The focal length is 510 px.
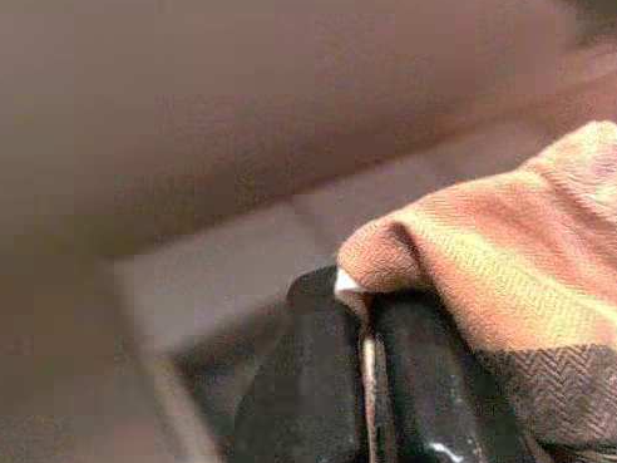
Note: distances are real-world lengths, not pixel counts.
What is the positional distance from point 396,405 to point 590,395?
26mm

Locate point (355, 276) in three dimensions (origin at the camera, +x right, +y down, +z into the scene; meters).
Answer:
(0.007, 0.007, 0.077)

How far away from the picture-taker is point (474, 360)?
0.065 m

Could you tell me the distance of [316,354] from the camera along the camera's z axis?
0.218 ft

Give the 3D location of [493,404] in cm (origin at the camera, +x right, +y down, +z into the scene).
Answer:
(2.2, 2.1, 6.0)

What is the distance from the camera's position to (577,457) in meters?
0.065

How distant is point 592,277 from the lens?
0.073 meters

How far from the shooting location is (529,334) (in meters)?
0.064

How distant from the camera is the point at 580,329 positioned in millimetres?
65

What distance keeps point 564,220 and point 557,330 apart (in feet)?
0.067

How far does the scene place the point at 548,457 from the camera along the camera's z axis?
0.225 feet

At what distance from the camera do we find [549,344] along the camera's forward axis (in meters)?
0.064

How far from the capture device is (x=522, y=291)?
2.66 inches

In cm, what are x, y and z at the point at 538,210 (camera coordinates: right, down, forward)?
(3.6, -0.3, 7.8)
